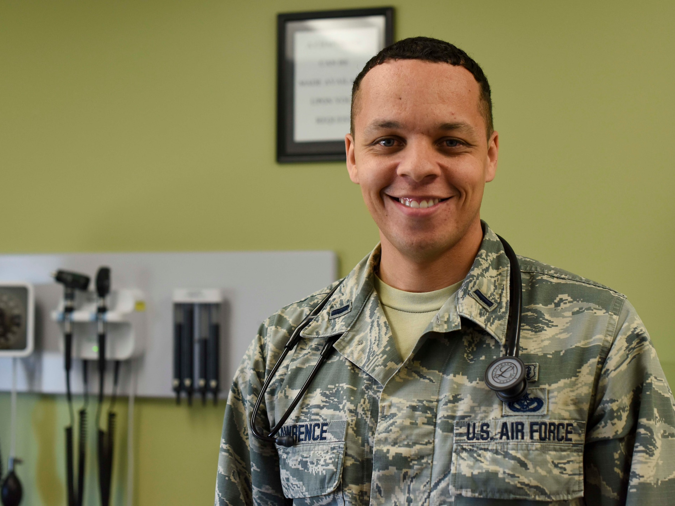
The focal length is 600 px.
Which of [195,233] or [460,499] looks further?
[195,233]

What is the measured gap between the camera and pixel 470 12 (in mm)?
1490

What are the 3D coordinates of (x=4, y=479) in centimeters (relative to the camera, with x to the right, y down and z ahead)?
(-88, 60, 156)

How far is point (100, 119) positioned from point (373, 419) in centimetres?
121

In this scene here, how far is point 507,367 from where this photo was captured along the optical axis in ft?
2.59

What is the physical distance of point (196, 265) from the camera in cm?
156

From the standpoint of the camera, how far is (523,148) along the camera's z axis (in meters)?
1.47

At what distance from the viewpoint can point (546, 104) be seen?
1.46 metres

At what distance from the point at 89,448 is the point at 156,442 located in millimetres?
185

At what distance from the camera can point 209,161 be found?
1.58 meters

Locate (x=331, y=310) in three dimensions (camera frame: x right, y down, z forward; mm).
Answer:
(-11, 97, 1014)

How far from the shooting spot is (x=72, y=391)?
5.19 ft

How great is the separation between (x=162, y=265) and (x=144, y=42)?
0.61 meters

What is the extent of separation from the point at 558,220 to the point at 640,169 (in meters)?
0.22

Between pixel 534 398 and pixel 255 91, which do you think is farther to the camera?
pixel 255 91

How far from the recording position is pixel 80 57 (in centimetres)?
165

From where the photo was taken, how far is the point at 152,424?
5.12ft

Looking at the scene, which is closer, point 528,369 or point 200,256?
point 528,369

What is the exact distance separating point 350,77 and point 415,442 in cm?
100

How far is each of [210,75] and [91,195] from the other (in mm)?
463

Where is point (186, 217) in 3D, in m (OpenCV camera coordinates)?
(-0.40, -0.10, 1.59)
